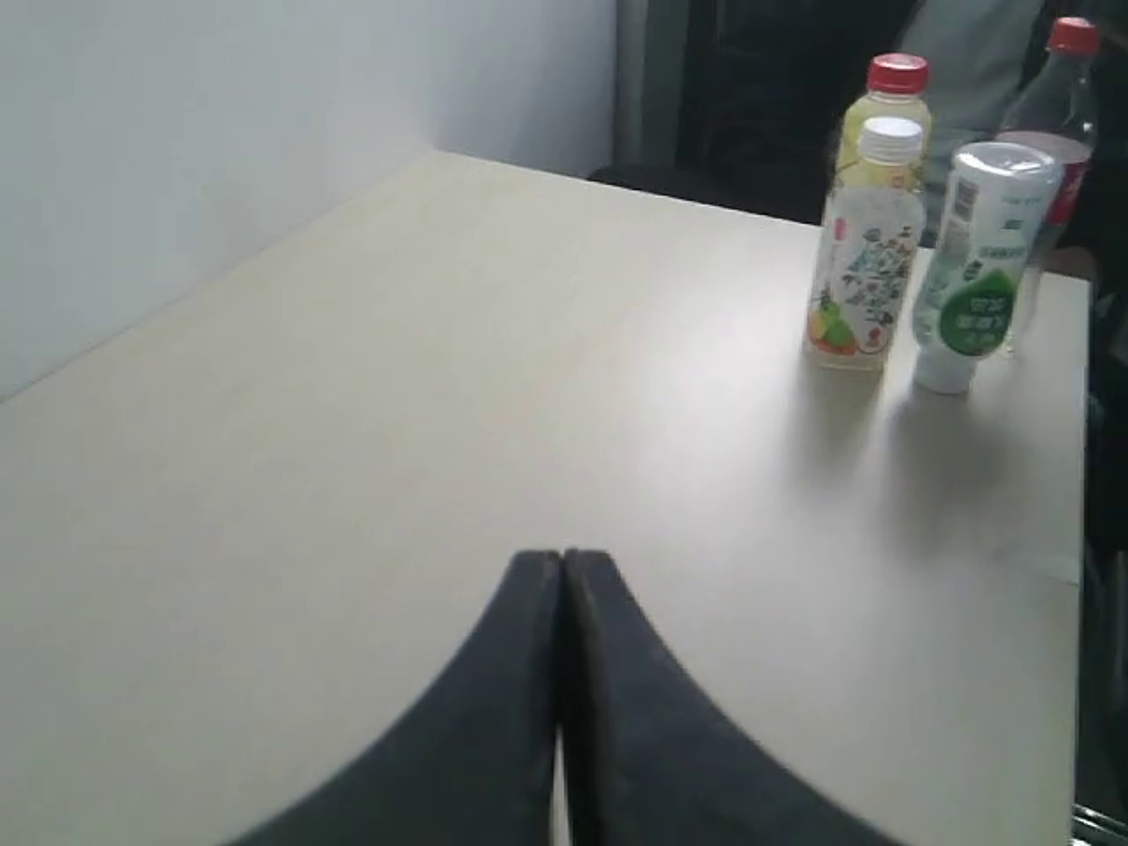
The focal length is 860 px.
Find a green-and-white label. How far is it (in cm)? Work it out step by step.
Pixel: (973, 268)
Edges: (953, 349), (998, 195)
Size in pixels = sqrt((998 - 953)**2 + (349 - 195)**2) = 160 px
Actual size ~ 11.1 cm
Distance from the camera = focal length * actual size / size in pixels = 860 * 11.1 / 160 = 59.7 cm
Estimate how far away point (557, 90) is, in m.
1.24
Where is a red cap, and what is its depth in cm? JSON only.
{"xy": [1074, 36], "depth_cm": 54.5}
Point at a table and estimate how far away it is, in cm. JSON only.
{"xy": [443, 443], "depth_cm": 60.7}
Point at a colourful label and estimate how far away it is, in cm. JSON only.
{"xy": [862, 247], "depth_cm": 59.8}
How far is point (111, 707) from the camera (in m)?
0.44
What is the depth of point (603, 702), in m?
0.08
